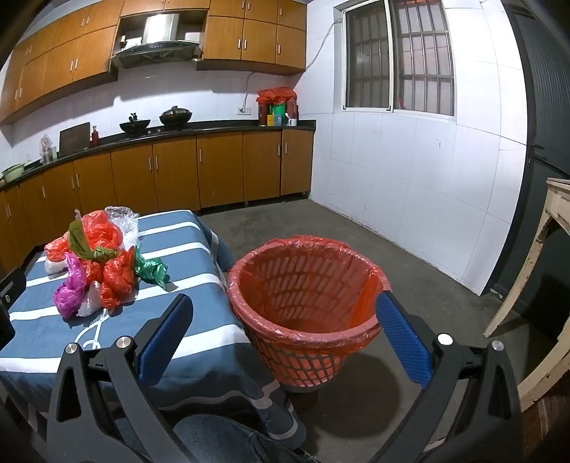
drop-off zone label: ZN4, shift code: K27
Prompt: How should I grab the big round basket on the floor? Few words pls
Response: Grip the rim, lift slowly

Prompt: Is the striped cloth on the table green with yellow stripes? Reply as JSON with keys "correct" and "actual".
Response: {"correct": false, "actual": "blue with white stripes"}

Prompt: Compared with the orange basket seen at (310, 342), is the spot at pixel (427, 270) farther from the camera? Return a boolean.
Response: True

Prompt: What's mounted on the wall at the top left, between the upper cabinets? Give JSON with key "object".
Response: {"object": "range hood"}

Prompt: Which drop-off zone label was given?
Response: The drop-off zone label is ZN4.

